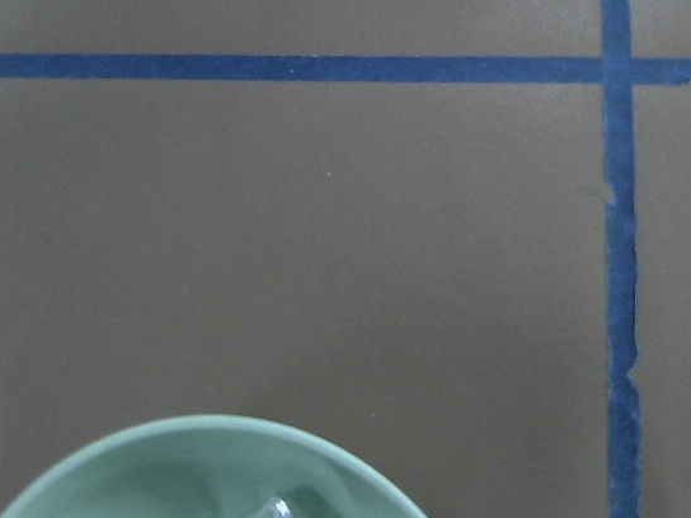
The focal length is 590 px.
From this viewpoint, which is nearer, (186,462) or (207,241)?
(186,462)

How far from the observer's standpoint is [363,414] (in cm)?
19.3

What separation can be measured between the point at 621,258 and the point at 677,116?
53 mm

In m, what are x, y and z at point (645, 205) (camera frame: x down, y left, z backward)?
(-0.018, -0.099, -0.197)

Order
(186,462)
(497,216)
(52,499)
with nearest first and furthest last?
(52,499) < (186,462) < (497,216)

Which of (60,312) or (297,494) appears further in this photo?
(60,312)

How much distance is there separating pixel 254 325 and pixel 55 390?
0.239 ft

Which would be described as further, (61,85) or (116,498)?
(61,85)

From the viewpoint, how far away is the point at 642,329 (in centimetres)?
19.2

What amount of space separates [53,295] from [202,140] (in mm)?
76

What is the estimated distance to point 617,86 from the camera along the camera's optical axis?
20.3 cm

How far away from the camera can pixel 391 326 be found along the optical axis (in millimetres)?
197

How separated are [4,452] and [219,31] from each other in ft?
0.55

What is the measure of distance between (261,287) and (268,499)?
67 millimetres

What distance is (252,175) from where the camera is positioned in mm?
206

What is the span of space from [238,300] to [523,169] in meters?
0.11

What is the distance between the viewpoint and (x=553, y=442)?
0.19m

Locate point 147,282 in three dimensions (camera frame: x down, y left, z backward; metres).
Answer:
(0.008, 0.069, -0.204)

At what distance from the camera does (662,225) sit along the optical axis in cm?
19.6

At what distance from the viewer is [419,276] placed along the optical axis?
0.651ft

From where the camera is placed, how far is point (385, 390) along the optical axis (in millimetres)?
194

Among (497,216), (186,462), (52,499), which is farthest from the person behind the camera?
(497,216)

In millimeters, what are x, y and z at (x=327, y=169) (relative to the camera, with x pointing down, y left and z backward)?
(-31, 6, -205)
